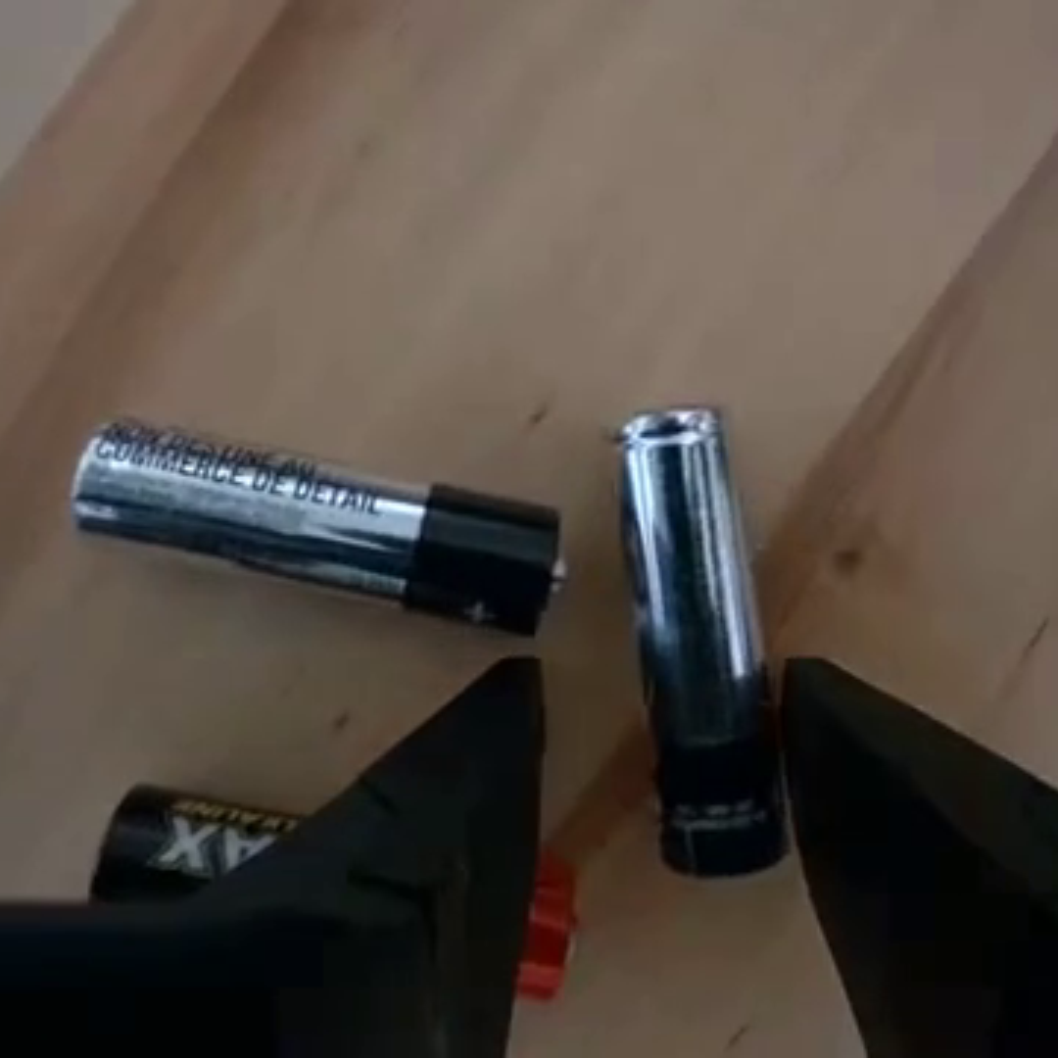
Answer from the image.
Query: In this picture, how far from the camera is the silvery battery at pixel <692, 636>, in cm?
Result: 9.5
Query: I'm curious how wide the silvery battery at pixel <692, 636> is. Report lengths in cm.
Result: 1.3
